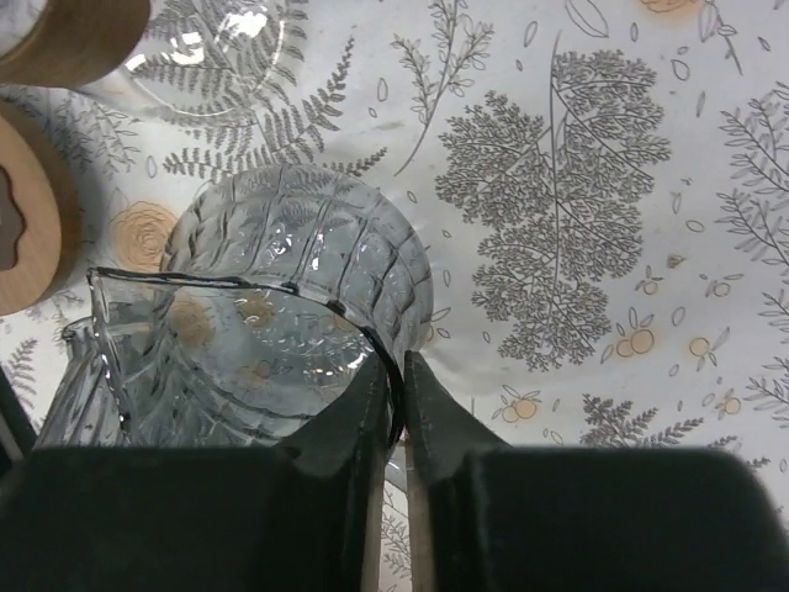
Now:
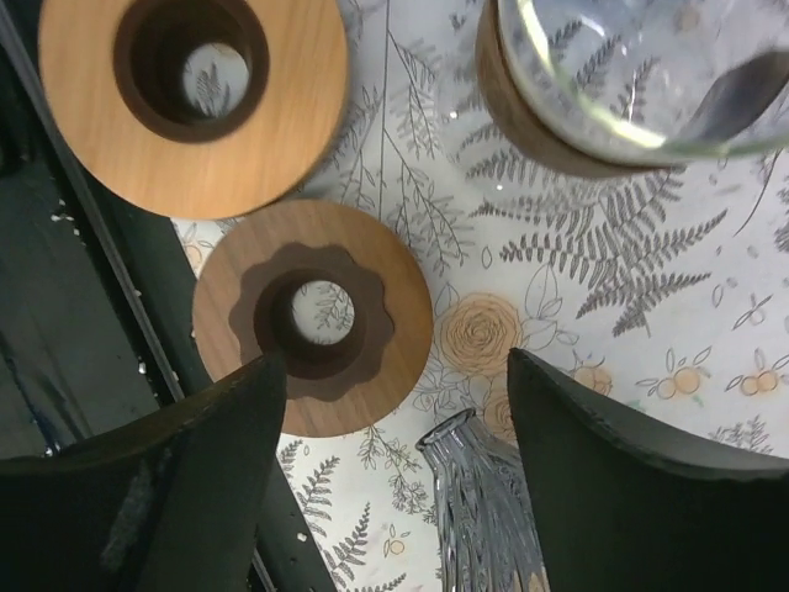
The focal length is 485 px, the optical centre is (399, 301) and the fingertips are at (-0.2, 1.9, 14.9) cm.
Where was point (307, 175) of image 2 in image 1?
out of view
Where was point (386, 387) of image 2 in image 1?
[26, 279]
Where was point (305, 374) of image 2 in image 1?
out of view
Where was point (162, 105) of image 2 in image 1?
out of view
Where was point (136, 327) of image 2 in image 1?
out of view
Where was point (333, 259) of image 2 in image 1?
out of view
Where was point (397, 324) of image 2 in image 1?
[28, 219]
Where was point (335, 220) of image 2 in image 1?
out of view
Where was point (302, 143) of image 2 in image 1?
out of view
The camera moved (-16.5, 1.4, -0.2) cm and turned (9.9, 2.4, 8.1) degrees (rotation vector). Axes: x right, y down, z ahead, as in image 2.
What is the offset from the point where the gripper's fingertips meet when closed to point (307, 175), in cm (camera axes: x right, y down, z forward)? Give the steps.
Same point in image 1: out of view, so can't triangulate
Depth by eye ~ 19.5 cm
Right of the camera = (x - centre x) * depth / focal length = (307 - 399) * 19.5 / 485 = -3.7 cm
Down from the camera = (y - centre y) * depth / focal length = (175 - 301) * 19.5 / 485 = -5.1 cm
From the fingertips = (right, down, depth) - fingertips = (-3.7, -5.1, 19.5) - (-0.2, 1.9, 14.9) = (-3.5, -7.0, 4.6) cm
Between the fingers? no
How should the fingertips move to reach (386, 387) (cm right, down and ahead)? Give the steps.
Same point in image 1: (26, 279)
Lens distortion: small
Corrected for the turn = (26, 279) rotated by (-9.9, -2.4, -8.1) degrees = (-7, 421)
Parallax in x = -7 - 386 = -393 px
Pixels from centre = -7 - 399 = -406 px
Depth = (focal length * move right - pixels from centre * move ahead) / parallax = (485 * (-16.5) - (-406) * (-0.2)) / (-393) = (-8002.5 - 81.2) / (-393) = -8083.7 / (-393) = 20.6 cm
Right of the camera = (x - centre x) * depth / focal length = (386 - 399) * 20.6 / 485 = -0.6 cm
Down from the camera = (y - centre y) * depth / focal length = (387 - 301) * 20.6 / 485 = 3.7 cm
From the fingertips = (right, down, depth) - fingertips = (-0.6, 3.7, 20.6) - (-0.2, 1.9, 14.9) = (-0.4, 1.8, 5.7) cm
Between the fingers? no
